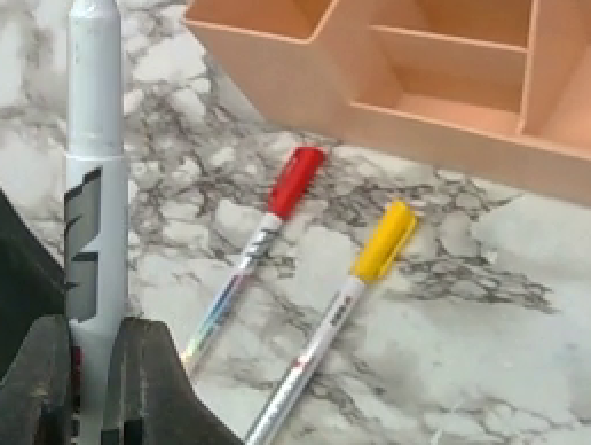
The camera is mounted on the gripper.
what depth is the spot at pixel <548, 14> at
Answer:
About 368mm
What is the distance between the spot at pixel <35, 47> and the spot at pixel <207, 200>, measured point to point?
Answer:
About 239mm
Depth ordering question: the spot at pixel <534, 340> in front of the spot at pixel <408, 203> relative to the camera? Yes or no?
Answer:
Yes
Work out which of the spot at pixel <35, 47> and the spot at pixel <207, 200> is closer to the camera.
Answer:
The spot at pixel <207, 200>
